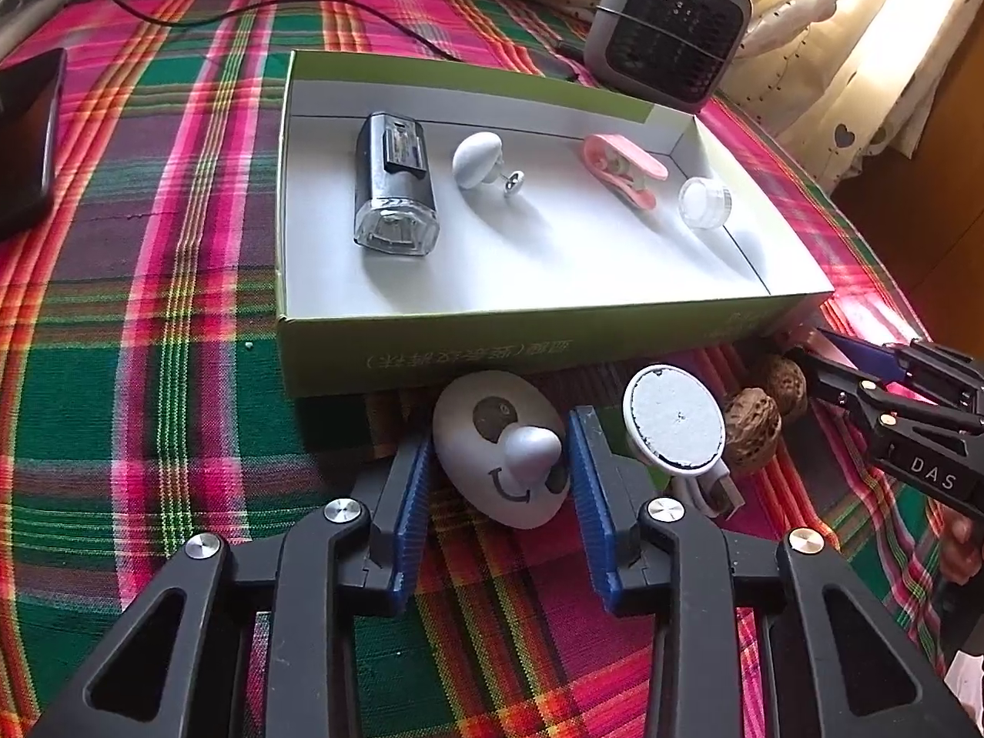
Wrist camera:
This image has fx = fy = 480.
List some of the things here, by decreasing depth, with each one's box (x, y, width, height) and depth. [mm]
pink plastic clip: [581, 134, 87, 76], 231 mm
white mushroom-shaped knob: [452, 132, 72, 63], 188 mm
green cardboard box: [276, 52, 556, 345], 186 mm
black bicycle light: [353, 113, 87, 143], 148 mm
round white metal disc: [623, 364, 102, 112], 118 mm
white smiley face object: [432, 371, 137, 158], 110 mm

